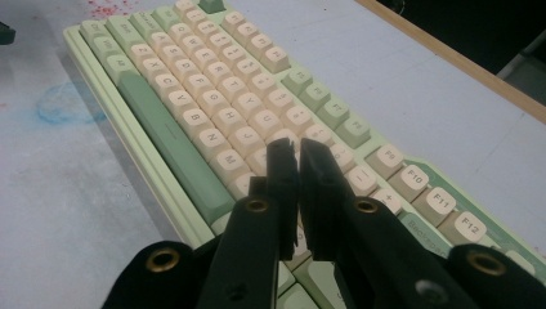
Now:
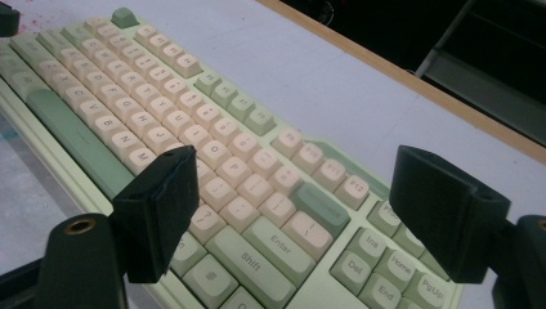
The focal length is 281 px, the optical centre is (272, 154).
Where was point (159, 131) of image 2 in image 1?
[246, 132]
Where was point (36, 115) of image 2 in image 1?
[126, 100]
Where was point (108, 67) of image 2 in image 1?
[196, 55]
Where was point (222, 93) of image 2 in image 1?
[313, 94]
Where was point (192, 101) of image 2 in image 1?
[282, 100]
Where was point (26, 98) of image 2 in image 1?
[118, 82]
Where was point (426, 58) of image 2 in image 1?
[510, 63]
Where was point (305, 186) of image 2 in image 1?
[408, 216]
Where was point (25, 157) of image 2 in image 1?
[111, 143]
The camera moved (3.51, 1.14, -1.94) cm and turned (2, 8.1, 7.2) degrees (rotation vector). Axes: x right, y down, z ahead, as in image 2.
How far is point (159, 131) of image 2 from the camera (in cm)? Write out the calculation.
Match in image 1: (246, 132)
Lens distortion: small
Corrected for the turn = (246, 132) rotated by (-2, -8.1, -7.2) degrees = (203, 147)
Parallax in x = 203 - 159 = 44 px
Pixels from centre = 203 - 272 = -69 px
Depth = (focal length · move right - pixels from centre · move ahead) / parallax = (281 · 3.51 - (-69) · (-1.94)) / 44 = (986.31 - 133.86) / 44 = 852.45 / 44 = 19.4 cm
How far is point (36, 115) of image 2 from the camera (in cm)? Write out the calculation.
Match in image 1: (126, 100)
Lens distortion: small
Corrected for the turn = (126, 100) rotated by (-2, -8.1, -7.2) degrees = (66, 129)
Parallax in x = 66 - 36 = 30 px
Pixels from centre = 66 - 272 = -206 px
Depth = (focal length · move right - pixels from centre · move ahead) / parallax = (281 · 3.51 - (-206) · (-1.94)) / 30 = (986.31 - 399.64) / 30 = 586.67 / 30 = 19.6 cm
